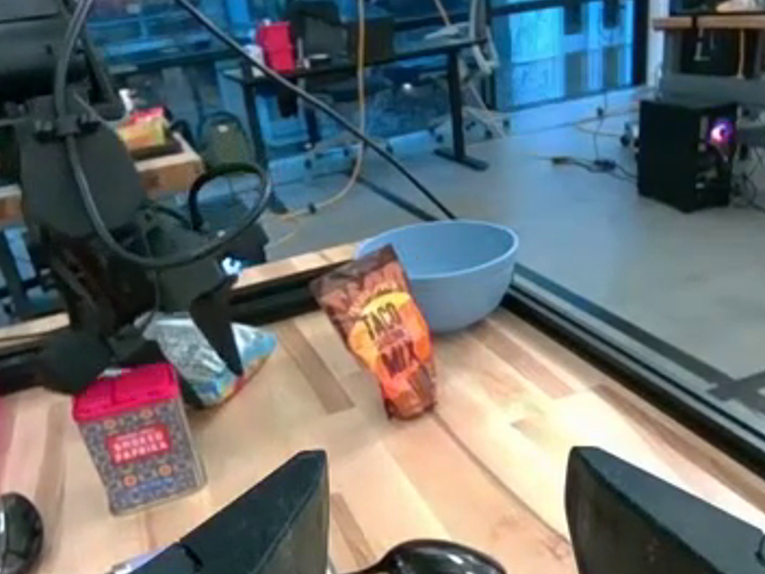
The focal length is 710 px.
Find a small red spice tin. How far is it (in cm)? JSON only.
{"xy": [126, 412], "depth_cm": 44.1}
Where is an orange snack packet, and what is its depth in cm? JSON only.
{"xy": [362, 293], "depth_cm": 51.0}
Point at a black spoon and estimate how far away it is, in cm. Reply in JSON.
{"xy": [5, 538], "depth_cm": 42.5}
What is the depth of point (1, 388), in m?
0.654
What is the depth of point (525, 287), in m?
0.674
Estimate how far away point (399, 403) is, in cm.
52.0
